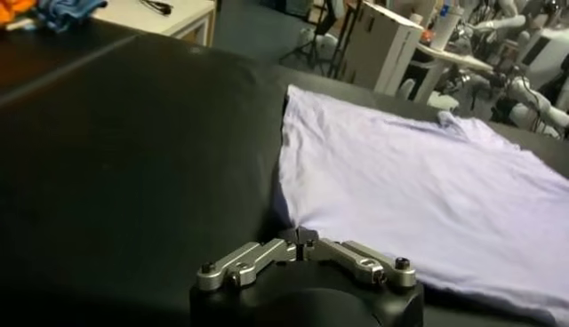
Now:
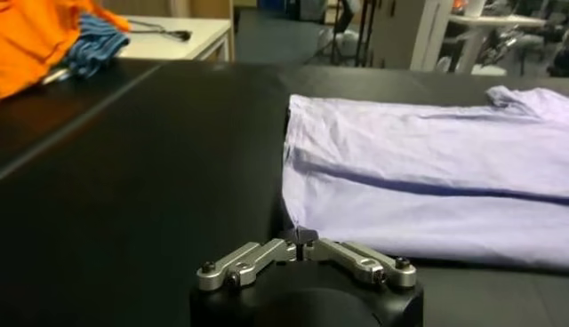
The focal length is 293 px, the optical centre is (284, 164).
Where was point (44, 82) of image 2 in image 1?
[7, 28]
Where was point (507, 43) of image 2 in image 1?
[463, 79]
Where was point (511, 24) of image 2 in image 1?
[466, 63]
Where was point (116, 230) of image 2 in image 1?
[79, 189]
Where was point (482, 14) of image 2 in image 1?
[444, 49]
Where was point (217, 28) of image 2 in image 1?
[199, 8]
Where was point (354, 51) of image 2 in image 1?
[331, 56]
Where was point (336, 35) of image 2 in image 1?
[317, 36]
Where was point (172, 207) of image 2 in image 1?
[134, 176]
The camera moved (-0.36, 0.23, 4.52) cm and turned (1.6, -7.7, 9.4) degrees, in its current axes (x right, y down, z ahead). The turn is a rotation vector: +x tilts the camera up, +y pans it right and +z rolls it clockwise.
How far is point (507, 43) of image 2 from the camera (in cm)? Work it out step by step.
In image 1: (463, 79)
Lens distortion: small
Without the rotation = (463, 79) rotated by (-1.6, 7.7, -9.4) degrees = (502, 46)
Shift in x = 502 - 507 = -5 px, too small to triangulate
Depth ≈ 189.6 cm
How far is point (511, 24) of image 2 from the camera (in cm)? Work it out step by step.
In image 1: (466, 63)
Lens distortion: small
Without the rotation = (466, 63) rotated by (-1.6, 7.7, -9.4) degrees = (502, 29)
Shift in x = 502 - 511 = -9 px, too small to triangulate
Depth ≈ 122.9 cm
